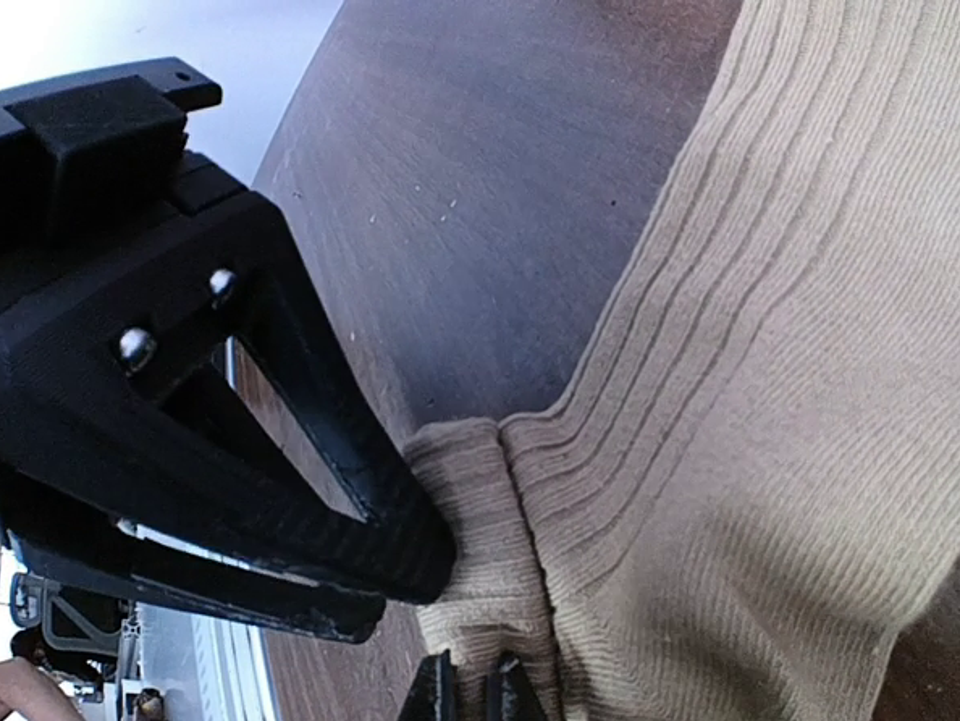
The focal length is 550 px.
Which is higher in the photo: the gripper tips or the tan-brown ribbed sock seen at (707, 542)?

the tan-brown ribbed sock seen at (707, 542)

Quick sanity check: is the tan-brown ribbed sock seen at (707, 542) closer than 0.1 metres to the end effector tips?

yes

